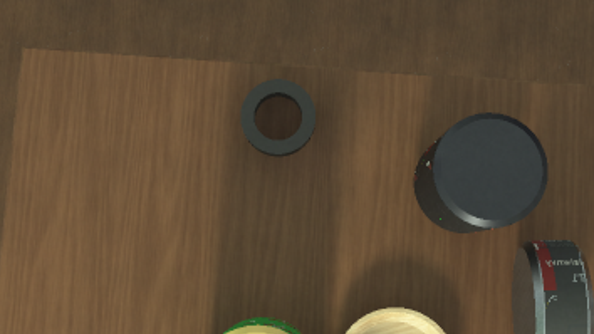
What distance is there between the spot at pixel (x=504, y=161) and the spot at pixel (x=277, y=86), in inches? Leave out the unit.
7.0
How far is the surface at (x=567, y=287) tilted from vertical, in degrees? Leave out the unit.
71
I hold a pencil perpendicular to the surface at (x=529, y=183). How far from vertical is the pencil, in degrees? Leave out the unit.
1
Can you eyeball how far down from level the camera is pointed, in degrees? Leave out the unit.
85
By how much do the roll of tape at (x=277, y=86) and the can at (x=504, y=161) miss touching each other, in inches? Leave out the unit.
2.9
